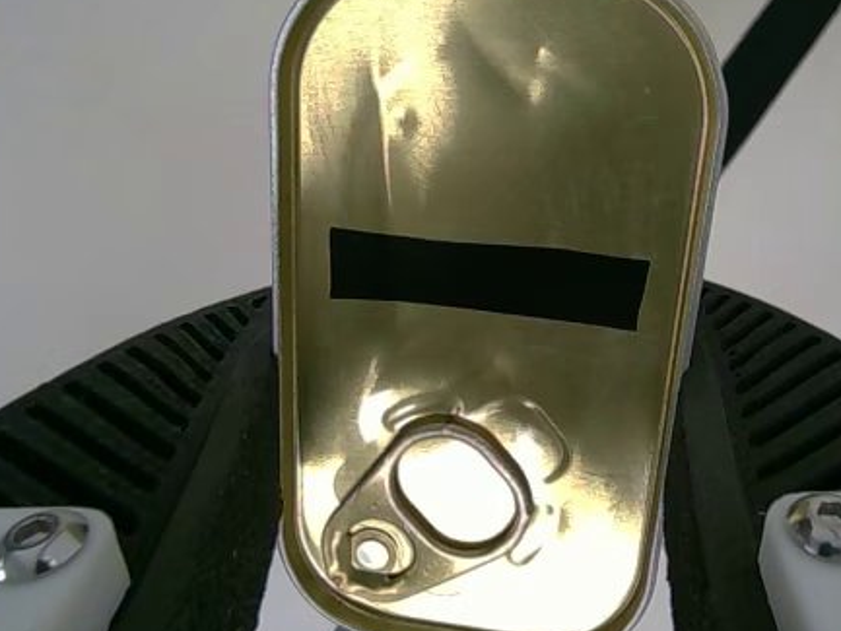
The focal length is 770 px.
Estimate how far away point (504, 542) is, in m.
0.102
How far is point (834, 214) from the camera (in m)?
0.242
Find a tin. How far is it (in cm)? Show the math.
Position in the image: (496, 175)
Endpoints: (273, 281), (694, 327)
Size in pixels = √((694 - 273)² + (327 - 281)²) = 424 px
Actual size ≈ 5.4 cm
Depth = focal length × actual size / size in pixels = 770 × 5.4 / 424 = 9.8 cm
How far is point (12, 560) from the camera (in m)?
0.061
